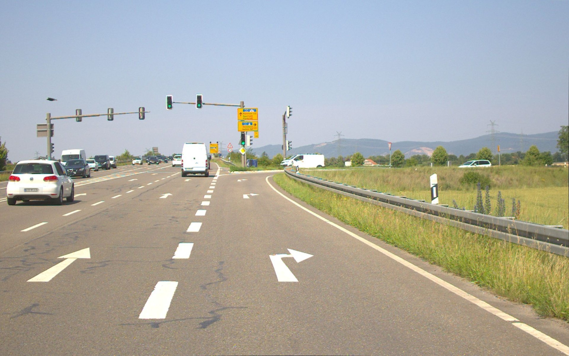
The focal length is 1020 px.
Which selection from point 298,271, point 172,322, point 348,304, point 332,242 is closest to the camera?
point 172,322

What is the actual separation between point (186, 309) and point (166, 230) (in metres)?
11.4

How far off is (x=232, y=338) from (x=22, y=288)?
13.5 feet

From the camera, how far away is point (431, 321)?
9.74 meters

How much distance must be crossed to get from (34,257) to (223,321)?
7.03m

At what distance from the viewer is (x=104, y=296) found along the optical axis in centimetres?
1140

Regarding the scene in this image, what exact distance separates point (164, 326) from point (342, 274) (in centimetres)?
474

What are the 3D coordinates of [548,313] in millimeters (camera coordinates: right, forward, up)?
(2654, 10143, -1382)

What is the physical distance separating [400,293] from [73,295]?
3.79 metres

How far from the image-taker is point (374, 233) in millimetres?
21224

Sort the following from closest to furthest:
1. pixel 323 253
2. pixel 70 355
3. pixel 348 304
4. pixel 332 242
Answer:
pixel 70 355
pixel 348 304
pixel 323 253
pixel 332 242

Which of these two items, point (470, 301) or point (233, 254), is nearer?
point (470, 301)

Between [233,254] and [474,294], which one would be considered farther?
[233,254]

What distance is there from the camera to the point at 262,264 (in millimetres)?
15033

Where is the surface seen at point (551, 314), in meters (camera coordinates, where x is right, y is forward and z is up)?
(2.64, 9.97, -1.37)

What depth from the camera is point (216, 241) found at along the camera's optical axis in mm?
19198

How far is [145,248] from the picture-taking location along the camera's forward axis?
17671 millimetres

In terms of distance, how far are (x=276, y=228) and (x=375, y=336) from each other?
1396 cm

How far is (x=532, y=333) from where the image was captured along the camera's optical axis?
9.18 meters

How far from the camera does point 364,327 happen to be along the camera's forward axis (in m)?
9.41

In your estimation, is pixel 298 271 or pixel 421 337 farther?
pixel 298 271

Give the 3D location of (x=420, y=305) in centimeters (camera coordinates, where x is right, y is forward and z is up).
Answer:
(149, 1097, -140)

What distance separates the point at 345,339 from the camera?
8.82 meters
